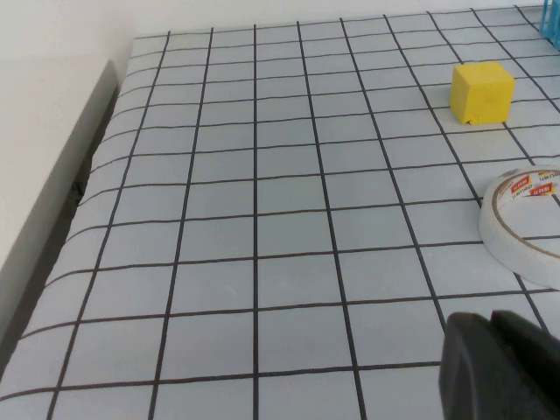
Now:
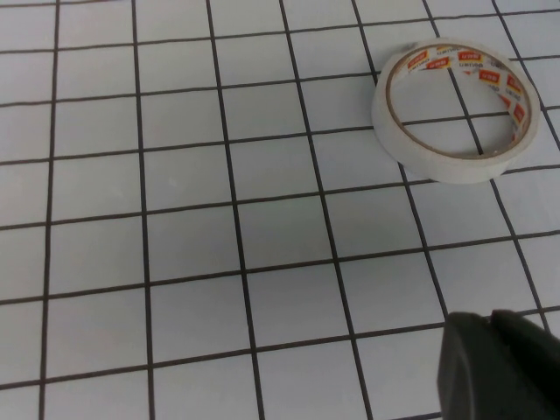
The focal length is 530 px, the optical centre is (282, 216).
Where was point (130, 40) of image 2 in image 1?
[251, 176]
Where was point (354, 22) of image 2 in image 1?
[453, 161]
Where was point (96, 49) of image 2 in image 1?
[222, 183]
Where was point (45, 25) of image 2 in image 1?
[181, 167]
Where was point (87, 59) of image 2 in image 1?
[213, 190]
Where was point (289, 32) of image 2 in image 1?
[391, 169]
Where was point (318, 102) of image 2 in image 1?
[424, 221]
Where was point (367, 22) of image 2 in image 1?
[466, 161]
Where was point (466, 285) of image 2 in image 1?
out of view
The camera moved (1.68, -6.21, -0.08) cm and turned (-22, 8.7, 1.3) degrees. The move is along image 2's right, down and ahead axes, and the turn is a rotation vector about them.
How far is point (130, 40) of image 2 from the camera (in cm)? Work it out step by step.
Same point in image 1: (251, 176)
Lens distortion: small
Without the rotation = (251, 176) rotated by (22, -8.7, -1.3) degrees = (156, -48)
Parallax in y = -48 − 40 = -88 px
Pixels from centre = -48 − 216 = -264 px
Depth = (focal length × move down − pixels from centre × move ahead) ÷ parallax = (530 × (-6.21) − (-264) × (-0.08)) ÷ (-88) = (-3291.3 − 21.12) ÷ (-88) = -3312.42 ÷ (-88) = 37.6 cm
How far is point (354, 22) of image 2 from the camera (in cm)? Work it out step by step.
Same point in image 1: (453, 161)
Lens distortion: small
Without the rotation = (453, 161) rotated by (22, -8.7, -1.3) degrees = (378, -62)
Parallax in y = -62 − 22 = -84 px
Pixels from centre = -62 − 216 = -278 px
Depth = (focal length × move down − pixels from centre × move ahead) ÷ parallax = (530 × (-6.21) − (-278) × (-0.08)) ÷ (-84) = (-3291.3 − 22.24) ÷ (-84) = -3313.54 ÷ (-84) = 39.4 cm
